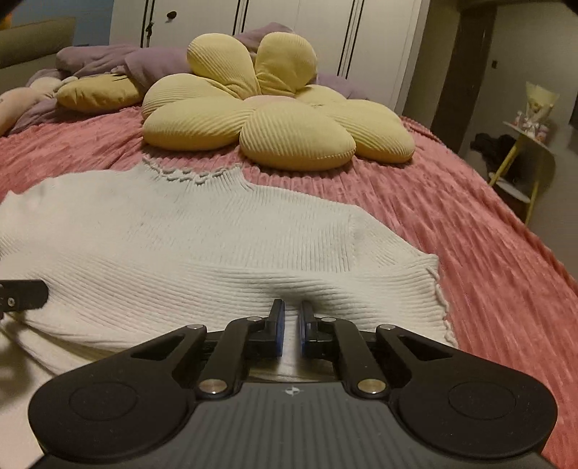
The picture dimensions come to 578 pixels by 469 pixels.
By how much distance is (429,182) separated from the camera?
1.110 ft

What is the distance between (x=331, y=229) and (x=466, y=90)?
129.65 inches

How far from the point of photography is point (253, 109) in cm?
37.9

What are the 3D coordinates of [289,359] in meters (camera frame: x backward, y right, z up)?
(-0.111, -0.001, -0.051)

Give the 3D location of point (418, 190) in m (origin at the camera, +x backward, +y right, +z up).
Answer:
(-0.314, 0.162, 0.069)

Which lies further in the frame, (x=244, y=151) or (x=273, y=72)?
(x=273, y=72)

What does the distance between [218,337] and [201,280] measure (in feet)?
0.226

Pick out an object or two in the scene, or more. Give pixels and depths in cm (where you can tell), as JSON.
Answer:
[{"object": "yellow flower-shaped cushion", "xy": [270, 108], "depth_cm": 33.9}, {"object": "small side table", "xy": [525, 138]}, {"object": "sweater", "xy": [179, 234], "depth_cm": 18.9}]

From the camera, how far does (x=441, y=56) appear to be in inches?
97.83

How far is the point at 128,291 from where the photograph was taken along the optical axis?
5.25 inches

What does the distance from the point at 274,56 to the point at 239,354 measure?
593mm

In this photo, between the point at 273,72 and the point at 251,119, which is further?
the point at 273,72

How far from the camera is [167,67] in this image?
0.489 m

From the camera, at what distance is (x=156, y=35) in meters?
1.416

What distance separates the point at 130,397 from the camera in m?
0.045

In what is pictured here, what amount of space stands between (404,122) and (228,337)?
851 millimetres

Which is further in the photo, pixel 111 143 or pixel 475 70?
pixel 475 70

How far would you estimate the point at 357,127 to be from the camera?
366mm
